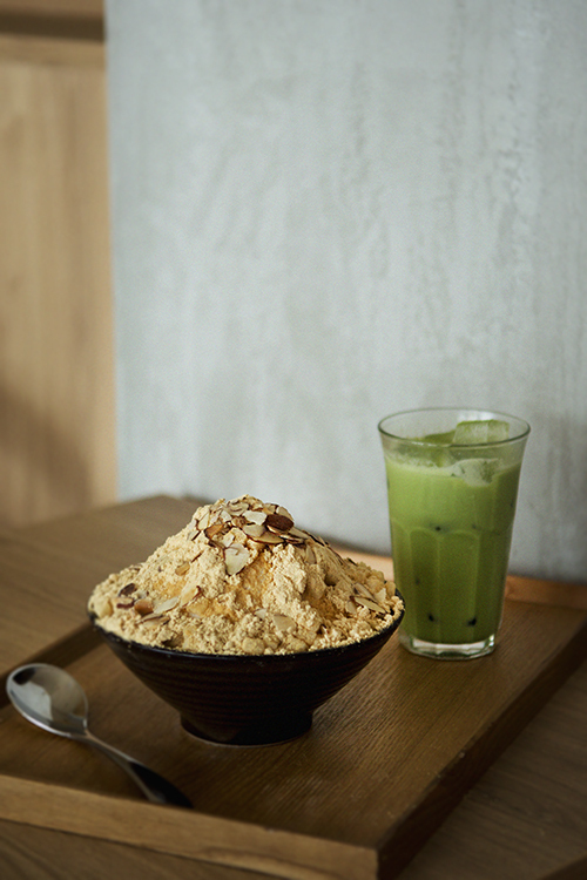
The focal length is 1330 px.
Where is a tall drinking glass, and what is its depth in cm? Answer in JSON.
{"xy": [451, 523], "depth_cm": 77.1}
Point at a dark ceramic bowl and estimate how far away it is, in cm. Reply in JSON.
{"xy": [245, 686], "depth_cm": 65.0}
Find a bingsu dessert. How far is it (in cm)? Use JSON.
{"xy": [245, 589], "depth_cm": 67.7}
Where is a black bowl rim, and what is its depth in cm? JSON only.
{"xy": [250, 656], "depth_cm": 63.8}
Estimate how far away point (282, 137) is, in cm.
98.8
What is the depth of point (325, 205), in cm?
96.7
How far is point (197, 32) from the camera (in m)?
1.031
